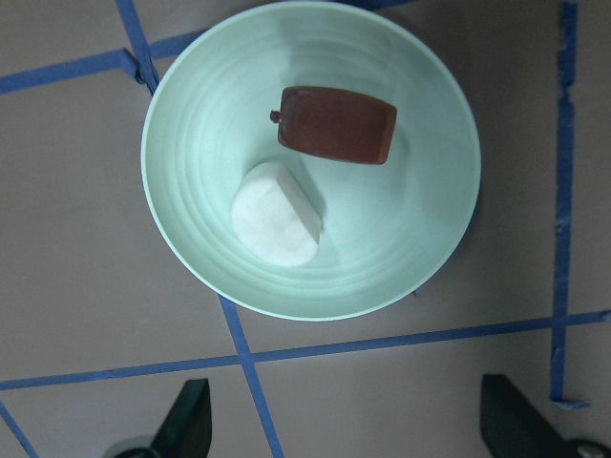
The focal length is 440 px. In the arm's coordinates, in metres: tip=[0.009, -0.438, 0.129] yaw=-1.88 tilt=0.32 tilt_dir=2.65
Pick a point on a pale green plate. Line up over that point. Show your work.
Pale green plate: pixel (397, 215)
Going straight down, the gripper lands at: (340, 226)
Offset right in the picture ≈ 0.037 m
Offset up in the picture ≈ 0.010 m
Picture right, in the arm's axes = (cos(yaw), sin(yaw)) = (cos(-1.88), sin(-1.88)) = (-0.304, -0.953)
Picture up, in the arm's axes = (-sin(yaw), cos(yaw)) = (0.953, -0.304)
Move = offset right × picture right + offset up × picture up = 0.037 × (-0.304, -0.953) + 0.010 × (0.953, -0.304) = (-0.002, -0.038) m
New position = tip + move = (0.009, -0.438) + (-0.002, -0.038) = (0.007, -0.476) m
Distance to move = √((-0.002)² + (-0.038)²) = 0.038 m
Lined up before the move (within 0.02 m)? 0.038 ≥ 0.02, so no
